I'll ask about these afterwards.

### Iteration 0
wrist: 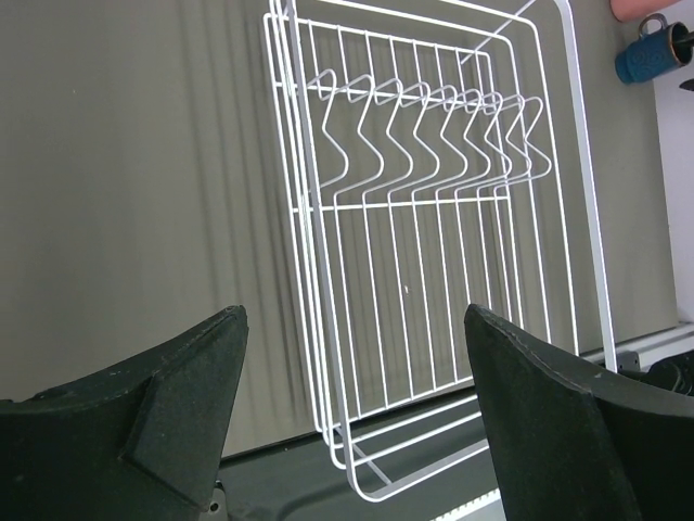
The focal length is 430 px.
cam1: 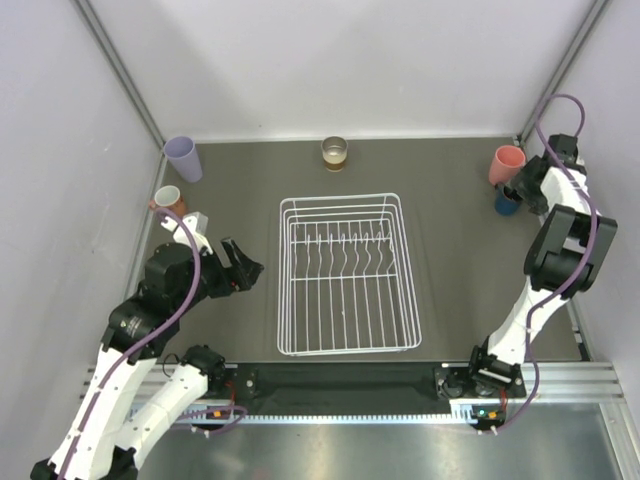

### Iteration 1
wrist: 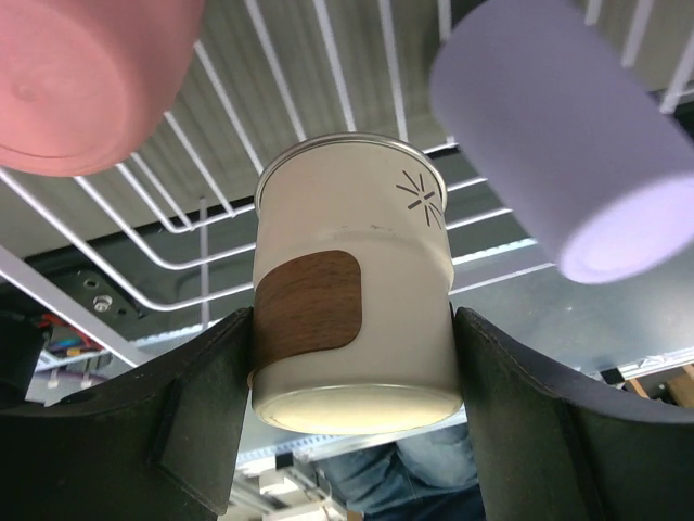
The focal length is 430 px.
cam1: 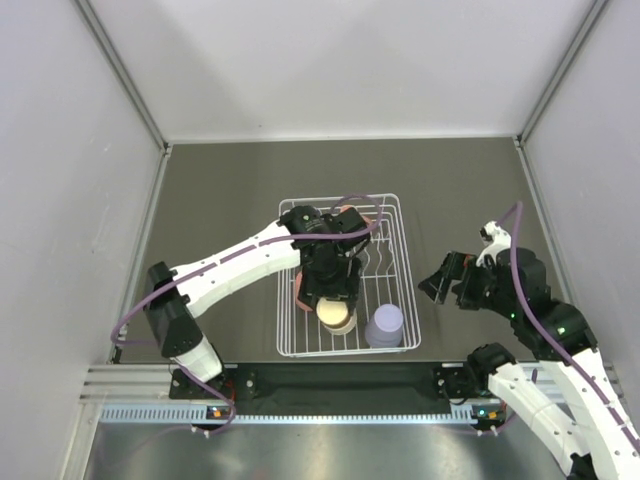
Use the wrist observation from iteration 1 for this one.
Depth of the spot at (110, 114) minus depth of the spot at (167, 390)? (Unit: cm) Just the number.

2.9

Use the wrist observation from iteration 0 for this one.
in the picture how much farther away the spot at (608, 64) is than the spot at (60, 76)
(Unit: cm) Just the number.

34.9

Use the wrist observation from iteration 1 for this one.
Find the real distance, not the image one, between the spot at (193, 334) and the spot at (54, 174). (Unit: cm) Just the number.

31.8

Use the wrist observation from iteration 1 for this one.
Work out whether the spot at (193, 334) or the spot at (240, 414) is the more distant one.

spot at (193, 334)

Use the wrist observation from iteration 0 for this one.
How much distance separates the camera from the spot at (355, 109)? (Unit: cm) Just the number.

42.6

